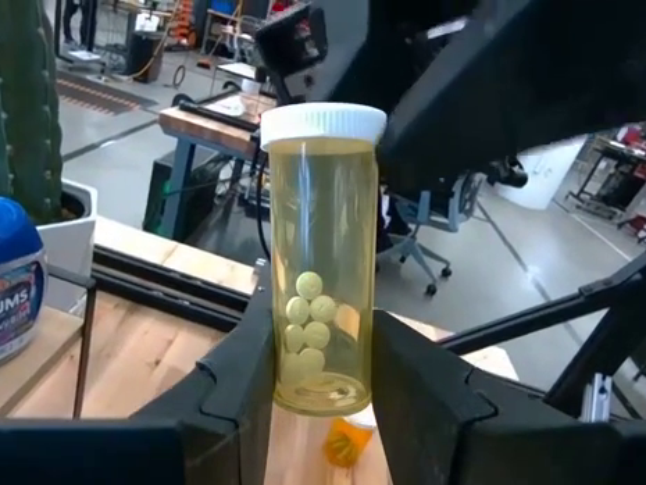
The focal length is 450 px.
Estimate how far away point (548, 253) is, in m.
3.96
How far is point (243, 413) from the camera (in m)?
0.06
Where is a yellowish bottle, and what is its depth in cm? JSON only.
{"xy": [318, 134], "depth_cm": 9.4}
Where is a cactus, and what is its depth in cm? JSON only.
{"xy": [10, 21], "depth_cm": 37.9}
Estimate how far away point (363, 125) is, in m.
0.10
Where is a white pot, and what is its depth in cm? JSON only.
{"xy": [68, 236], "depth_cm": 44.3}
